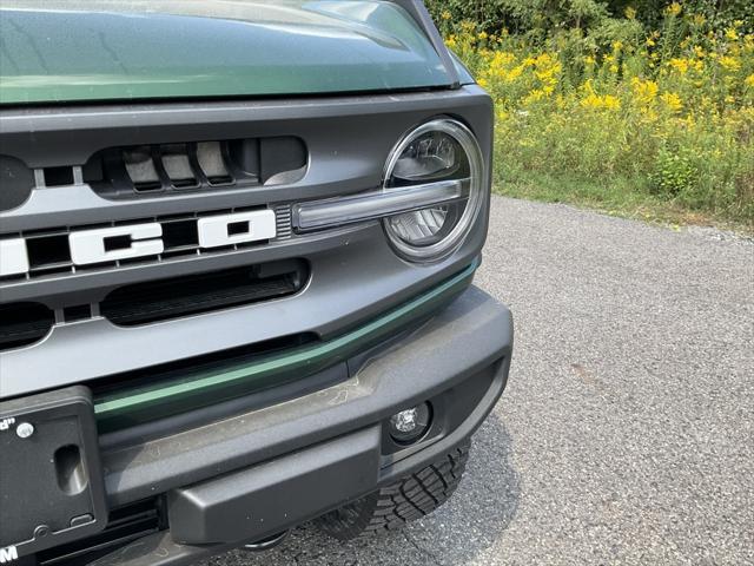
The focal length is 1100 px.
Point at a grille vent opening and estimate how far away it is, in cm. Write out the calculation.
Location: (196, 166)
Endpoints: (83, 173), (306, 157)
Size in pixels = sqrt((306 - 83)**2 + (173 - 157)**2) = 224 px
True size ~ 32.7 cm
Depth = focal length * true size / size in pixels = 1100 * 32.7 / 224 = 160.6 cm
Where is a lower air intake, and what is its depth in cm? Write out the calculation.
Location: (204, 293)
Endpoints: (100, 311), (308, 274)
Size in pixels = sqrt((308 - 100)**2 + (311 - 274)**2) = 211 px
True size ~ 32.4 cm
Depth = focal length * true size / size in pixels = 1100 * 32.4 / 211 = 168.9 cm
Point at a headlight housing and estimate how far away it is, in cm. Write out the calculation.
Location: (415, 193)
Endpoints: (299, 231), (483, 165)
Size in pixels = sqrt((483 - 299)**2 + (231 - 165)**2) = 195 px
True size ~ 32.9 cm
Depth = focal length * true size / size in pixels = 1100 * 32.9 / 195 = 185.6 cm
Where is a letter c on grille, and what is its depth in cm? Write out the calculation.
Location: (116, 243)
Endpoints: (71, 249), (160, 237)
Size in pixels = sqrt((160 - 71)**2 + (249 - 237)**2) = 90 px
True size ~ 12.6 cm
Depth = focal length * true size / size in pixels = 1100 * 12.6 / 90 = 154.0 cm
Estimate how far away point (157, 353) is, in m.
1.60
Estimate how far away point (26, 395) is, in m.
1.50
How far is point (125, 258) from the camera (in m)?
1.55
